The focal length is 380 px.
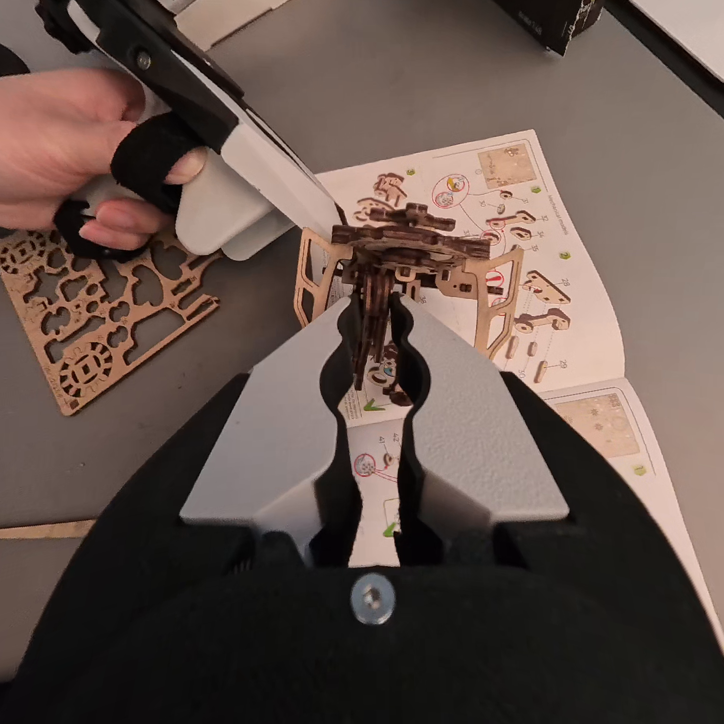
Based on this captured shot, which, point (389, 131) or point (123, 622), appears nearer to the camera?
point (123, 622)

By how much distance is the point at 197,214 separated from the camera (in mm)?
162

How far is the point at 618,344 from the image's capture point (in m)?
0.18

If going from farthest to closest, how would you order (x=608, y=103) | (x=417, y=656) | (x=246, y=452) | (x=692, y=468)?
(x=608, y=103)
(x=692, y=468)
(x=246, y=452)
(x=417, y=656)

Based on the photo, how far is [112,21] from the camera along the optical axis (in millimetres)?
128

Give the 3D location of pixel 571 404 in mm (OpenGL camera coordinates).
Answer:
(96, -18, -174)

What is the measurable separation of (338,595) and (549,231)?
7.94 inches

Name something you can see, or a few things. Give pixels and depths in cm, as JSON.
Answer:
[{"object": "thin wooden strip", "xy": [15, 533], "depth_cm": 20.1}, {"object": "grey counter", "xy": [417, 80], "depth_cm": 23.1}, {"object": "punched-out plywood sheet", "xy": [94, 318], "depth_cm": 22.6}, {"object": "open instruction sheet", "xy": [566, 229], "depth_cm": 19.4}]

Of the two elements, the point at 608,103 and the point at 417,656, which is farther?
the point at 608,103

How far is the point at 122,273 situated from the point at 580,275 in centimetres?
25.3

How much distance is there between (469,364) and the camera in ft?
0.32

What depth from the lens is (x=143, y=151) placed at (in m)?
0.14

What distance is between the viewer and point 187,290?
0.22m

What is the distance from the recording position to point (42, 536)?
19.9 centimetres

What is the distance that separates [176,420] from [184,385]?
0.02 metres

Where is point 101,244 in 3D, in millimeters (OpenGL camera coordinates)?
(-130, 60, -194)

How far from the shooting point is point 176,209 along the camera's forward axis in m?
0.16

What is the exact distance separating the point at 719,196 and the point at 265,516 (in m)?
0.26
